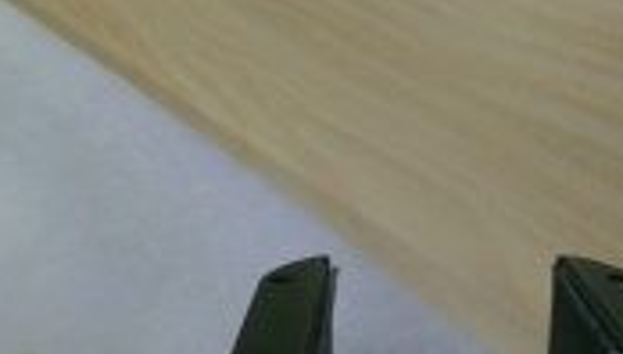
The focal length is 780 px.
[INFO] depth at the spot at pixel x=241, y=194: 165 millimetres
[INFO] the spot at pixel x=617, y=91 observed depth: 161 millimetres
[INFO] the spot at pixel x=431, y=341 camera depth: 121 millimetres
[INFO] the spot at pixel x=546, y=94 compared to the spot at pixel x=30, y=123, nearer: the spot at pixel x=546, y=94
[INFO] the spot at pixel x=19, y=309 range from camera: 163 millimetres
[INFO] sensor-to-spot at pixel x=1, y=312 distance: 164 millimetres
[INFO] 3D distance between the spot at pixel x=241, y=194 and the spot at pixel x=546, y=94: 68 millimetres
